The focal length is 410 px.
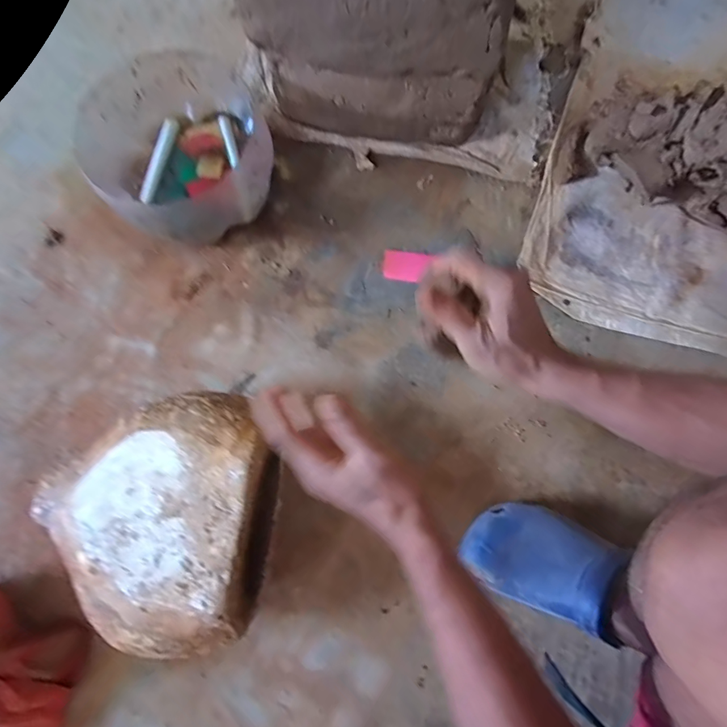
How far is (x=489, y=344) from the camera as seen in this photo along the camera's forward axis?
32.3cm

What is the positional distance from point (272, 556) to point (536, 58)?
2.661 feet

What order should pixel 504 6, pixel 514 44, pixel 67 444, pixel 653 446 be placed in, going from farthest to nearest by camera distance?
pixel 514 44 > pixel 67 444 > pixel 504 6 > pixel 653 446

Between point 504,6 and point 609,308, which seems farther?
point 609,308

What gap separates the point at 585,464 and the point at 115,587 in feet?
1.81

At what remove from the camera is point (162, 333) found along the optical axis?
58.0cm

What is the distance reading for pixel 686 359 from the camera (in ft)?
1.77

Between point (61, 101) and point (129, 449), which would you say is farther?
point (61, 101)

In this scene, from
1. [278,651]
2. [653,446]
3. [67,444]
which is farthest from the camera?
[67,444]

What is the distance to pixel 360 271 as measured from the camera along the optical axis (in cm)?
59.5

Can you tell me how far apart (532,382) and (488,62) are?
0.39 meters

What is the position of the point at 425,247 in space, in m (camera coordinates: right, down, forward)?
(0.091, -0.172, 0.604)

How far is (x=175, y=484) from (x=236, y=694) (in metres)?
0.27

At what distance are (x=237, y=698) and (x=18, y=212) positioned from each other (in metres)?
0.75

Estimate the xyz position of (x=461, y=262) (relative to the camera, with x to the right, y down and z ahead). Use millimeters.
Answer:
(79, -81, 327)

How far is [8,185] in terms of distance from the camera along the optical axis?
639 mm

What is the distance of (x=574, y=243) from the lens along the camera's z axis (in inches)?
23.10

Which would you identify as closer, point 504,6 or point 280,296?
point 504,6

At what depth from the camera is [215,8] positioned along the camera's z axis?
2.365ft

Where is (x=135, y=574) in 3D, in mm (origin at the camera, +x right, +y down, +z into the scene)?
(-224, 207, 400)

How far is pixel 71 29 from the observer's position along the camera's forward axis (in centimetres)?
72.7

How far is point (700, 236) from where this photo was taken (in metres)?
0.57

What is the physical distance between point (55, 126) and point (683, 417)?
924mm
